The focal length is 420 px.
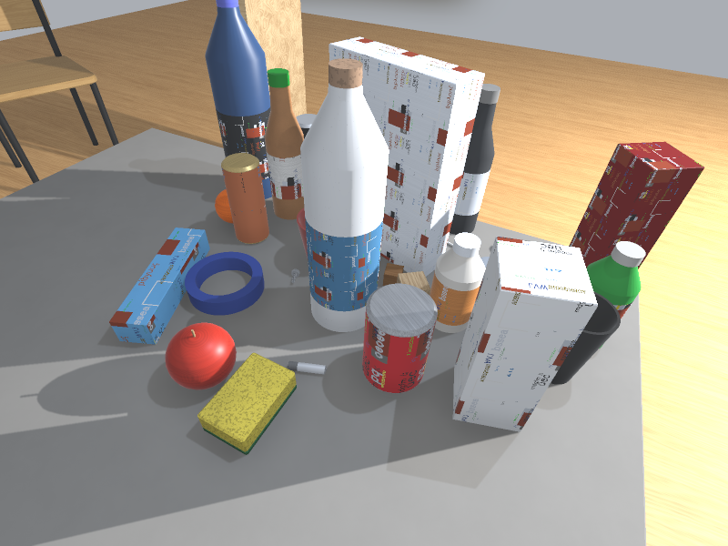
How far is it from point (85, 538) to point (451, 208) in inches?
20.66

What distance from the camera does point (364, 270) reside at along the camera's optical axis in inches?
18.74

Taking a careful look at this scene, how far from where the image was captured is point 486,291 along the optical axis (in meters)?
0.375

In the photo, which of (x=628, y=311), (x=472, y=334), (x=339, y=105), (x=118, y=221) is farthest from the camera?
(x=118, y=221)

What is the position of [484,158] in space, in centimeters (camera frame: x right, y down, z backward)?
(17.7, -16.8, -61.0)

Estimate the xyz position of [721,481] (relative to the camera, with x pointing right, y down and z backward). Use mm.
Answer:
(946, 553, -1100)

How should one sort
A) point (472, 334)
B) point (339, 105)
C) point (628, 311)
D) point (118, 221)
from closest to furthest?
point (339, 105)
point (472, 334)
point (628, 311)
point (118, 221)

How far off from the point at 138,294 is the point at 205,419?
0.204 meters

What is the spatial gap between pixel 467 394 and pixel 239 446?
0.231m

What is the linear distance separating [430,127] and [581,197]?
6.460 ft

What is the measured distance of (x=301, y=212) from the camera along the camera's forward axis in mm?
601

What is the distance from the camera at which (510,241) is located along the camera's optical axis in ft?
1.197

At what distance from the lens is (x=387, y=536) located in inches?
14.57

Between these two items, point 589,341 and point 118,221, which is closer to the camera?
point 589,341

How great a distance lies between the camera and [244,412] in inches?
16.48

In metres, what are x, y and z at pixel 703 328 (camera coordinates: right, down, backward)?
(1.229, 0.199, -1.502)

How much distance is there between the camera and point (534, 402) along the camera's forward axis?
40.7cm

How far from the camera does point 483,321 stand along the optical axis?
367 millimetres

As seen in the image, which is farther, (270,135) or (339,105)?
(270,135)

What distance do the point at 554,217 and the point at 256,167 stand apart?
69.38 inches

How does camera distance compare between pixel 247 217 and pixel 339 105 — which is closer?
pixel 339 105

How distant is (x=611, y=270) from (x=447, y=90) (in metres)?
0.270

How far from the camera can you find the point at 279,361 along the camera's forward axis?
19.75 inches
